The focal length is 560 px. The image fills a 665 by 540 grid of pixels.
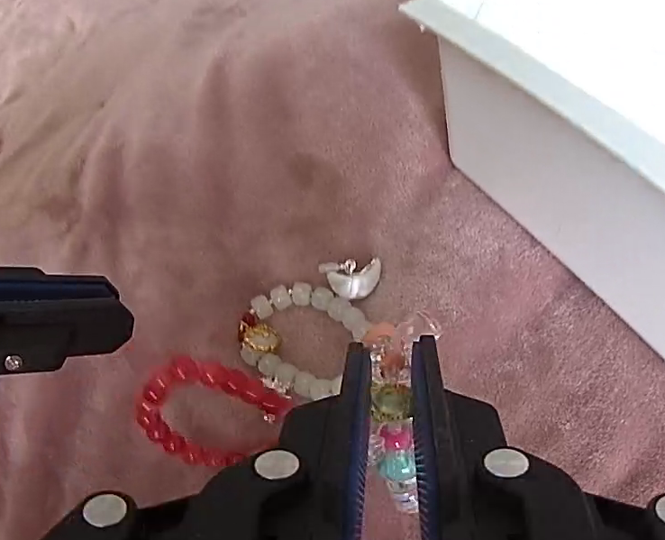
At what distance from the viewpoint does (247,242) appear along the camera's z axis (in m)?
0.274

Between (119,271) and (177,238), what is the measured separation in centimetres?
3.5

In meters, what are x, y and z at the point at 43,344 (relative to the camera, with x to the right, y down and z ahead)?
(-0.078, 0.021, 0.134)

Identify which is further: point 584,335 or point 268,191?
point 268,191

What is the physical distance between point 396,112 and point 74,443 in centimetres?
23.8

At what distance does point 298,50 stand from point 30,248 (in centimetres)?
19.7

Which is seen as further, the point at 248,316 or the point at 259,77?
the point at 259,77

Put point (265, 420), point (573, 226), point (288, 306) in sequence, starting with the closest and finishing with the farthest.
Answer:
point (573, 226) → point (265, 420) → point (288, 306)

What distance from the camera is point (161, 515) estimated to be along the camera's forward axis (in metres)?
0.079

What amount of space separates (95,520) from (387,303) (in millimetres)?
189

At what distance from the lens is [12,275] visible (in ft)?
0.478

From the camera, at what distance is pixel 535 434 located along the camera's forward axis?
202mm

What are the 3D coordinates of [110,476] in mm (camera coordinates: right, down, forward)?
(-102, 95, 226)

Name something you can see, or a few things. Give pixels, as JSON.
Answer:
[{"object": "red bead bracelet", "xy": [201, 414]}]

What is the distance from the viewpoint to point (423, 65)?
11.97 inches

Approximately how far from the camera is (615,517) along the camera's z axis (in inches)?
2.78

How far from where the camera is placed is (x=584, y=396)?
8.04 inches

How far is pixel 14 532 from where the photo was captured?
212mm
